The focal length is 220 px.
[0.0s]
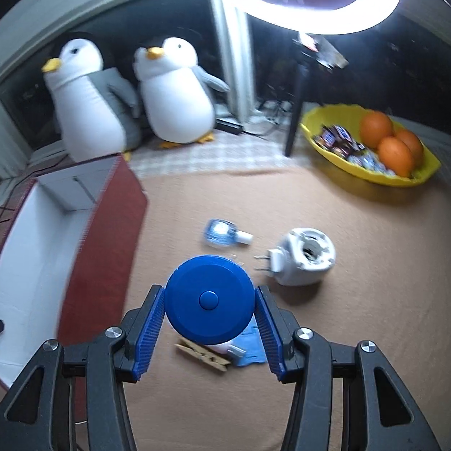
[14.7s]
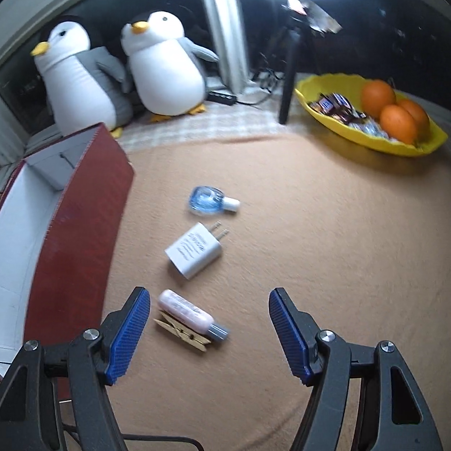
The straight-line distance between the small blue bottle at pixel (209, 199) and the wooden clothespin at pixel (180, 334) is 0.147 meters.
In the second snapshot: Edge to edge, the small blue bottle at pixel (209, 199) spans 0.032 meters.
